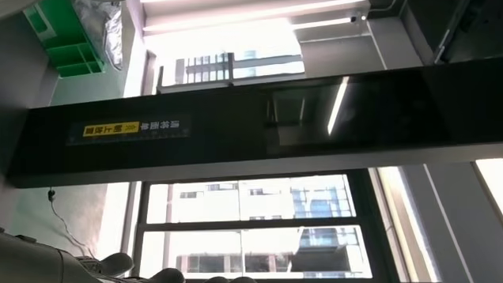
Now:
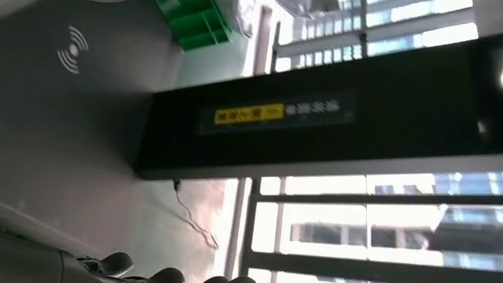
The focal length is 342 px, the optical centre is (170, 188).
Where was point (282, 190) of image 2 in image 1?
[168, 219]
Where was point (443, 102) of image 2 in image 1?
[245, 123]
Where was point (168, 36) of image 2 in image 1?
[45, 62]
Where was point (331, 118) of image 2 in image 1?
[174, 133]
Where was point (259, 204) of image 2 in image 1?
[146, 233]
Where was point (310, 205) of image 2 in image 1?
[192, 232]
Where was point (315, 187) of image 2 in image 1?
[195, 216]
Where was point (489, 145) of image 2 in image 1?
[270, 152]
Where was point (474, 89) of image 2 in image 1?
[263, 116]
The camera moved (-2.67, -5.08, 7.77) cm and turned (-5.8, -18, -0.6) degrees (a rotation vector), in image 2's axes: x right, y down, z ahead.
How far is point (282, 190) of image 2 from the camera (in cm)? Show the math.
Match in image 1: (168, 219)
Lens distortion: small
Corrected for the turn = (168, 219) rotated by (5.8, 18, 0.6) degrees = (279, 185)
Shift in y = 185 - 190 = -5 px, too small to triangulate
Depth by eye: about 353.2 cm
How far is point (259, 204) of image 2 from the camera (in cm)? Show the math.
Match in image 1: (146, 233)
Lens distortion: small
Corrected for the turn = (146, 233) rotated by (5.8, 18, 0.6) degrees = (255, 199)
Shift in y = 199 - 204 = -5 px, too small to triangulate
Depth by eye: about 355.7 cm
